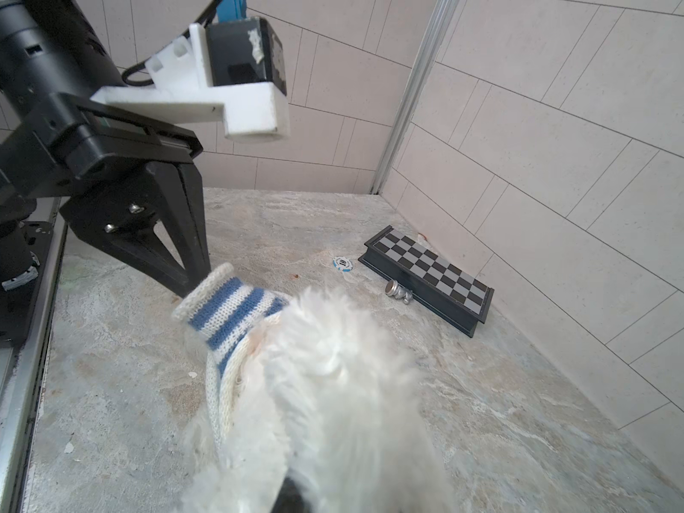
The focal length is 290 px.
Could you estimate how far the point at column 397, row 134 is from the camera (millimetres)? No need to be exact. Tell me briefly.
Roughly 841 mm.
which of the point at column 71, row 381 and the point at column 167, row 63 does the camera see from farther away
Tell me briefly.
It's the point at column 71, row 381.
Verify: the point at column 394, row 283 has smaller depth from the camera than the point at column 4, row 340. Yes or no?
No
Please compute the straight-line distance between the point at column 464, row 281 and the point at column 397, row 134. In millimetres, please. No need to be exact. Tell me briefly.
Around 458 mm.
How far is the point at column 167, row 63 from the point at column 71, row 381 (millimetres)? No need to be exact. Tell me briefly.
Around 302 mm.
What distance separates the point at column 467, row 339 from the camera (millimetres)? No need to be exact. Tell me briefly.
Close to 511 mm.
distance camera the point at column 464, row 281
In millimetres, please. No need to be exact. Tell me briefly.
577 mm from the camera.
